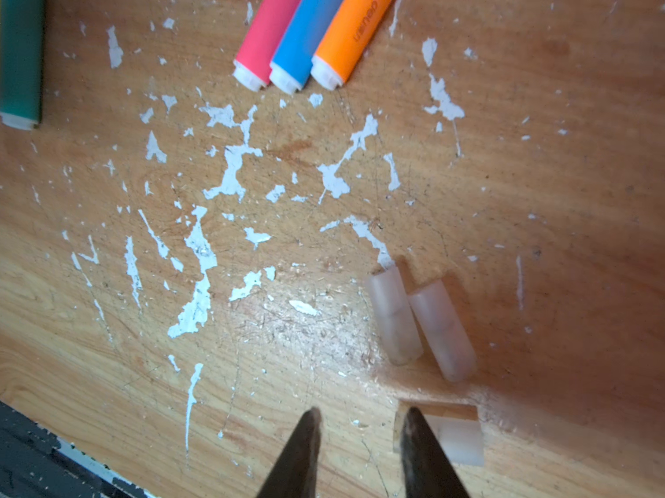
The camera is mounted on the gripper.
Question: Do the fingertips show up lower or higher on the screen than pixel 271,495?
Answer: higher

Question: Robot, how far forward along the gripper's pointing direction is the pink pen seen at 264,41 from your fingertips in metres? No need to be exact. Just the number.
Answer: 0.09

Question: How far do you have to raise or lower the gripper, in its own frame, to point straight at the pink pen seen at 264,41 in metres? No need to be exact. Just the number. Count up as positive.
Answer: 0.11

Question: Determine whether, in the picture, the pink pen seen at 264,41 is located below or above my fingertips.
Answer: above

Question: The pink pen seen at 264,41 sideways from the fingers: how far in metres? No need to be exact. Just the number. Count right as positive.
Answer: -0.04

